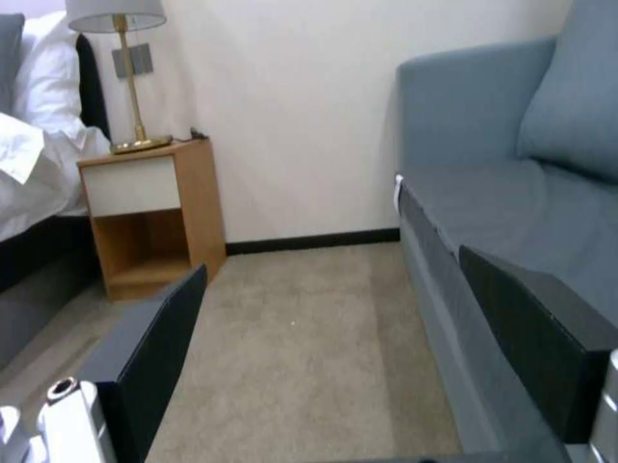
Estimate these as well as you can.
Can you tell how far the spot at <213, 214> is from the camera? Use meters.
1.405
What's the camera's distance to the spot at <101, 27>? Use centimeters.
114.4
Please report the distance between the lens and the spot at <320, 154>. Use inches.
54.8
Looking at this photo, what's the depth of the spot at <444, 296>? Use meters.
0.550
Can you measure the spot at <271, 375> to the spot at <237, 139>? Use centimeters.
85.6
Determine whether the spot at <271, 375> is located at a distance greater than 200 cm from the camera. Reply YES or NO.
NO
